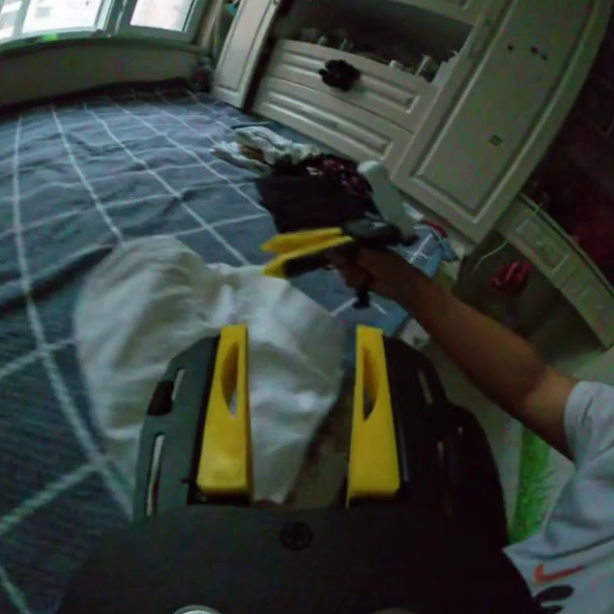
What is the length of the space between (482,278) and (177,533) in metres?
1.599

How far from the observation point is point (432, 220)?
1.306 m

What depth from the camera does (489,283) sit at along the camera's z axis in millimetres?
1278

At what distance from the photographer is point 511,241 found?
1.136 meters

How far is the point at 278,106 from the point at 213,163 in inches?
38.44

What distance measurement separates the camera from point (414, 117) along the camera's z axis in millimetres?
1119

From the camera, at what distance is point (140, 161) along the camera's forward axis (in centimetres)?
75.2

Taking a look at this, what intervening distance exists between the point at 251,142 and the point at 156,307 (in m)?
0.894

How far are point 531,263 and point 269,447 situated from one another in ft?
4.952

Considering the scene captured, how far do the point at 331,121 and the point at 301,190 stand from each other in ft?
2.821

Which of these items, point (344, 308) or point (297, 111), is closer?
point (344, 308)

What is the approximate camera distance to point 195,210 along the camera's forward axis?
0.663m

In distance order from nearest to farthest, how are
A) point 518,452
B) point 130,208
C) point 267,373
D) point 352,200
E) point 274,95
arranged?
1. point 267,373
2. point 130,208
3. point 352,200
4. point 518,452
5. point 274,95

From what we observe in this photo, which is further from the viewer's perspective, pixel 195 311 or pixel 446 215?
pixel 446 215

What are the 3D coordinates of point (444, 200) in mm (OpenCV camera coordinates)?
(692, -545, 1227)

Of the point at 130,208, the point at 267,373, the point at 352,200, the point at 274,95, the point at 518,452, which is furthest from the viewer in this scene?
the point at 274,95

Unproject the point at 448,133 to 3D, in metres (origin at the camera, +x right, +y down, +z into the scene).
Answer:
(0.677, -0.841, 1.067)

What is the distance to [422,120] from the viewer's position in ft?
3.625

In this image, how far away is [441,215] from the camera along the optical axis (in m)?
1.267

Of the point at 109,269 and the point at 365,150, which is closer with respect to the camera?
the point at 109,269

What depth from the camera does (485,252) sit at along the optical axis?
1.229 metres

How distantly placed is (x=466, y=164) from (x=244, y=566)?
150.4 centimetres

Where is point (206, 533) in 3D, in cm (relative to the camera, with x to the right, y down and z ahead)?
(-2.1, 4.7, 4.2)
